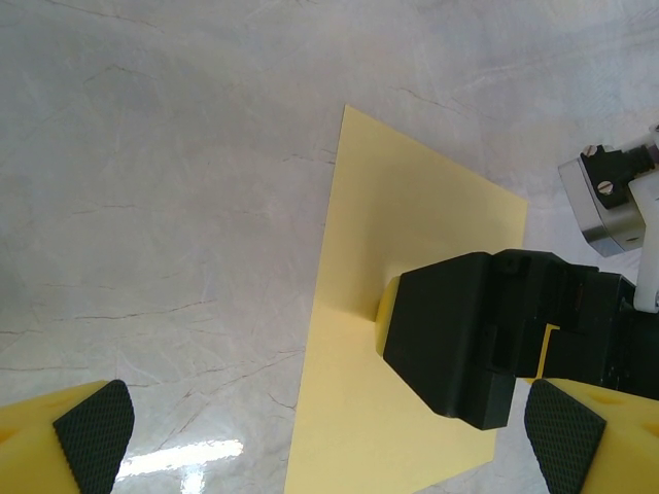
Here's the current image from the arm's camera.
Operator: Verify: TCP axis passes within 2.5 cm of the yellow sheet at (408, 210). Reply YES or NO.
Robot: NO.
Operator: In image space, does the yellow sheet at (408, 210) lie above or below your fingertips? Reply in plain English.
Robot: In the image, the yellow sheet at (408, 210) is above the fingertips.
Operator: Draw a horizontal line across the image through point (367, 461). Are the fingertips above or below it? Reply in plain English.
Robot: In the image, the fingertips are above point (367, 461).
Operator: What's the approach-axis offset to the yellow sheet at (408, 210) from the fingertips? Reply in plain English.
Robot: Moving straight along its axis, the tool tip reaches the level of the yellow sheet at (408, 210) after 13.4 cm.
